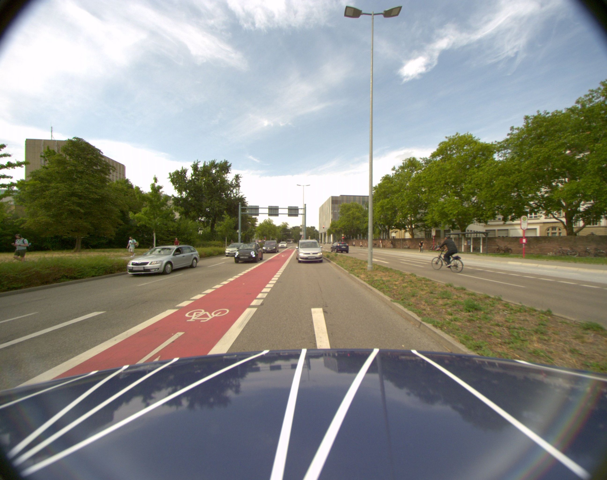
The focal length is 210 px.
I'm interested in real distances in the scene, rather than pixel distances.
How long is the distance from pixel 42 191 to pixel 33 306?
20916mm

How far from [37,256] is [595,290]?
33356 millimetres

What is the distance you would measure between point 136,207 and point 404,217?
1719 inches

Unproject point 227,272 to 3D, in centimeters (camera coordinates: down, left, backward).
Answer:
(169, 428, -1190)

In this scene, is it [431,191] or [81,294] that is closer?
[81,294]

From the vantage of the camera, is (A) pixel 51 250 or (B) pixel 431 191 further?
(B) pixel 431 191

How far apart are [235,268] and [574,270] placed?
65.8ft

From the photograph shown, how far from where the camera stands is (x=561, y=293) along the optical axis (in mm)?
7258

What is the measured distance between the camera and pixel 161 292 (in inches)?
294

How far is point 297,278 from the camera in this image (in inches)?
381

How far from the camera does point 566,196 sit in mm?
19219

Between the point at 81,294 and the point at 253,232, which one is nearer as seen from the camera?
the point at 81,294

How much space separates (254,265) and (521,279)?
15044 millimetres

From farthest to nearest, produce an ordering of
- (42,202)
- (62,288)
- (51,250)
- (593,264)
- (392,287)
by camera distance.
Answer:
(51,250) → (42,202) → (593,264) → (62,288) → (392,287)

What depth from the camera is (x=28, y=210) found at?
842 inches

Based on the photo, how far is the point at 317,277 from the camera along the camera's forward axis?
32.9ft

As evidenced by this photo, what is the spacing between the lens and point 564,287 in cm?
840

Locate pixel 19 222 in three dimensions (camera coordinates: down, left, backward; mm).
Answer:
(-1988, 28252, -21103)

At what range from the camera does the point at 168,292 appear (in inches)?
291

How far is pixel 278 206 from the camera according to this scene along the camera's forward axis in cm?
3576

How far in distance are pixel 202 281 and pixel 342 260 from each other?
428 inches

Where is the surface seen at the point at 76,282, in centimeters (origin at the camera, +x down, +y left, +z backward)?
(169, 955, -891)

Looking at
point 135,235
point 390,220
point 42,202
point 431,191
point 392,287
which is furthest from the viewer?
point 390,220
